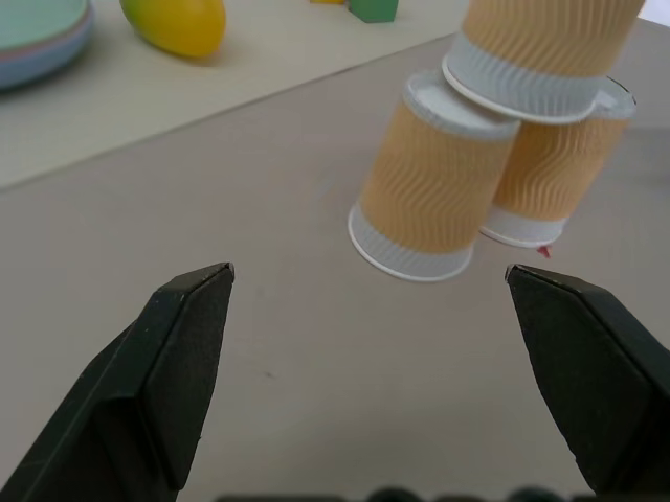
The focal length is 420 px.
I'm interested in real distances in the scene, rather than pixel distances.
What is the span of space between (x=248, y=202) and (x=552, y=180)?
167 mm

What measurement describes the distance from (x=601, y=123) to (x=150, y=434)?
230 mm

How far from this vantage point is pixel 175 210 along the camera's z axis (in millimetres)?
222

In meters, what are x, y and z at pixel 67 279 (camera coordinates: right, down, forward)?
(-0.118, 0.013, 0.182)

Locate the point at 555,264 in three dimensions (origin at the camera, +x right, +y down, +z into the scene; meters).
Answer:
(0.129, 0.007, 0.242)

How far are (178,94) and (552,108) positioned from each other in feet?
0.81

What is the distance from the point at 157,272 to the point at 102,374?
0.14 meters

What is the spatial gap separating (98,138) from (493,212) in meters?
0.24

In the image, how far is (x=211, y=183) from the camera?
241 millimetres

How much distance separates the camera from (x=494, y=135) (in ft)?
0.56

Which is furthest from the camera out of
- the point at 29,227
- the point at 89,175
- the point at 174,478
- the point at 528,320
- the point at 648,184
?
the point at 648,184

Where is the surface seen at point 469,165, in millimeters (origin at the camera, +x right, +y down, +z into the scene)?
(58, -37, 179)

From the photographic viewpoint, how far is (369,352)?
18.2 centimetres

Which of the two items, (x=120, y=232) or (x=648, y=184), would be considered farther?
(x=648, y=184)

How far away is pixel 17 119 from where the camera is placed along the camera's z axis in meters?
0.25

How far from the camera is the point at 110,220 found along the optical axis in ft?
0.69

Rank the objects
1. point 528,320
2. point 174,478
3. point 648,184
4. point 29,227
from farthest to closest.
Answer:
point 648,184 → point 29,227 → point 528,320 → point 174,478

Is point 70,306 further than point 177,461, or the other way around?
point 70,306

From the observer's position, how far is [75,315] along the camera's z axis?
0.17 meters

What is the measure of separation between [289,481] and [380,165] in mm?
138

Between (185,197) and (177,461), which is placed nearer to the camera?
(177,461)

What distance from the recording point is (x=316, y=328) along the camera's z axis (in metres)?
0.19

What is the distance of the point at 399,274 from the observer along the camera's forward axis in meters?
0.22
